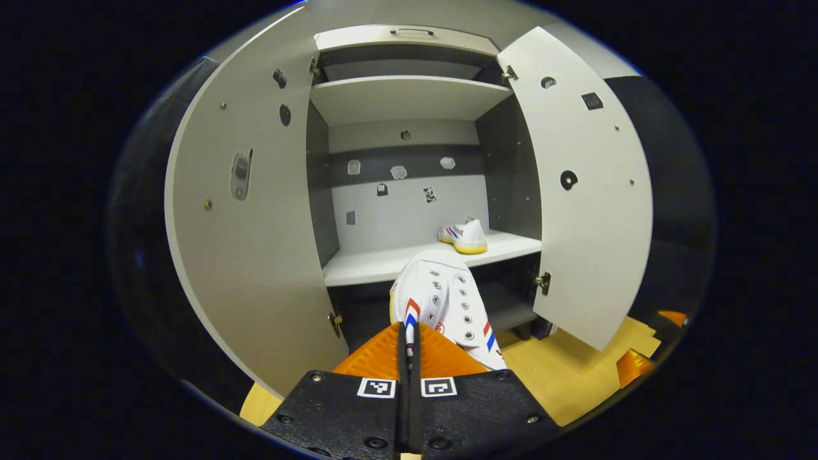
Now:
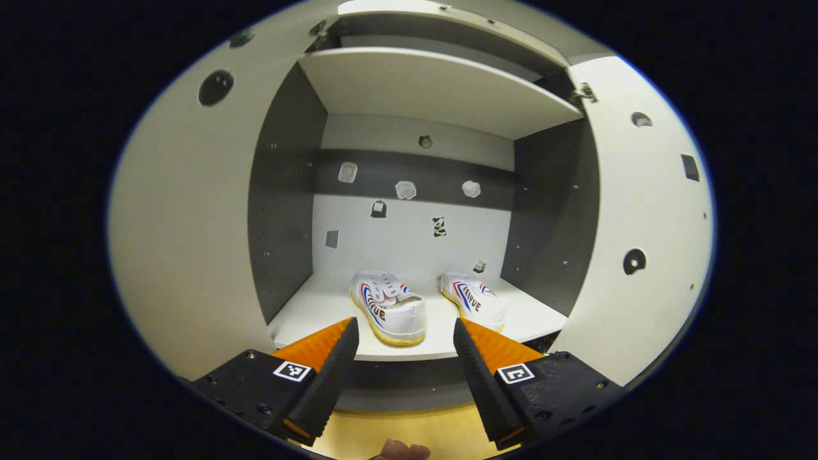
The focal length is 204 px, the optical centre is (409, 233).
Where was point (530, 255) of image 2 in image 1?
[504, 203]
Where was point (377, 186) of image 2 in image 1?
[377, 174]
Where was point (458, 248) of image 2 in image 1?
[448, 208]
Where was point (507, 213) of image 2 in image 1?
[481, 176]
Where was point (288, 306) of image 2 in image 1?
[329, 265]
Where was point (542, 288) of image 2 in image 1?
[519, 226]
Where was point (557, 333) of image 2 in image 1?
[538, 255]
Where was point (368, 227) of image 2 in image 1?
[376, 204]
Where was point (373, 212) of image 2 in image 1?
[378, 192]
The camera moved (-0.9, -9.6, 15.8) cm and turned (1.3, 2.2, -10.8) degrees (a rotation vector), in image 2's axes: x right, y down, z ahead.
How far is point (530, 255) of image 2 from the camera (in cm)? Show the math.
Same point in image 1: (504, 203)
Lens distortion: too large to triangulate
Depth by eye ≈ 43.0 cm
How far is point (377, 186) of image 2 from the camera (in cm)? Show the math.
Same point in image 1: (377, 174)
Lens distortion: too large to triangulate
Depth by eye ≈ 46.6 cm
